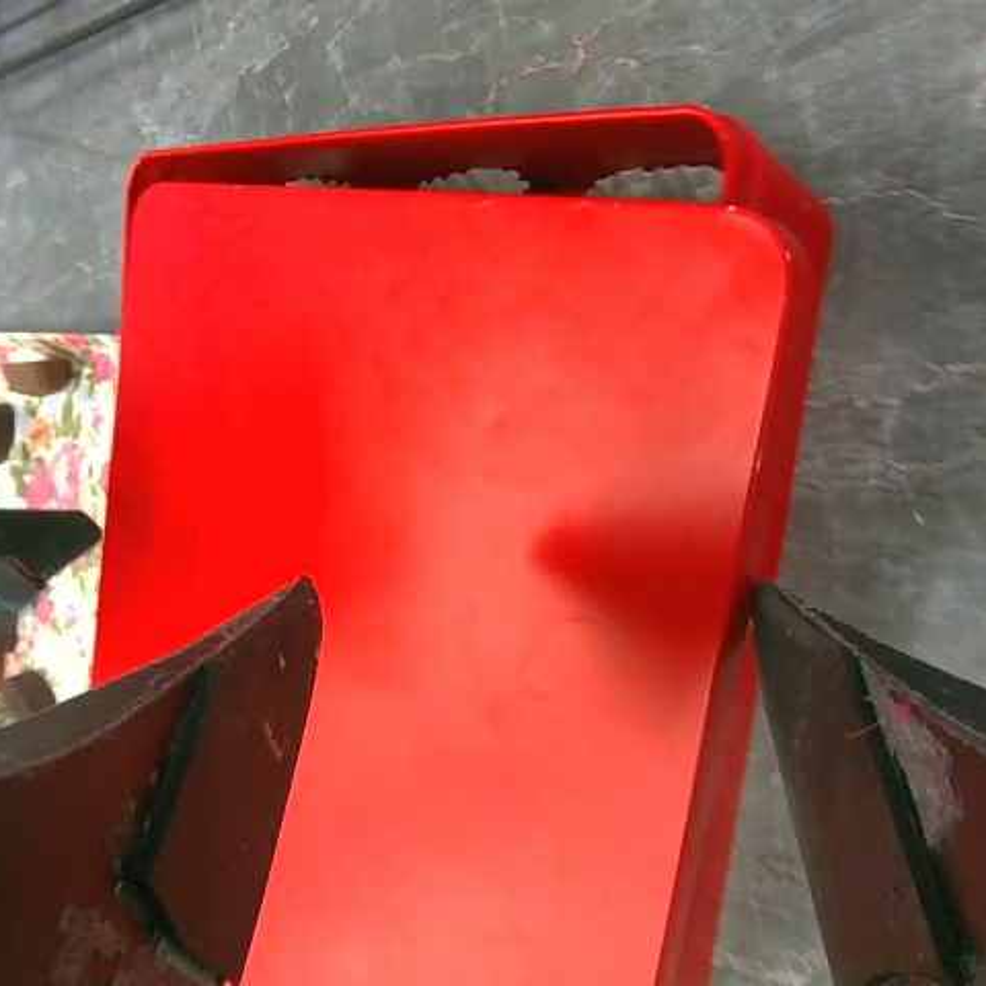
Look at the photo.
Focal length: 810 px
(1) Suppose the flowered tray at (58,467) gets bumped rightward in the photo. Does that move it toward the centre?
Solution: yes
(2) Is a small rightward camera yaw a good way to centre the flowered tray at (58,467)?
Solution: no
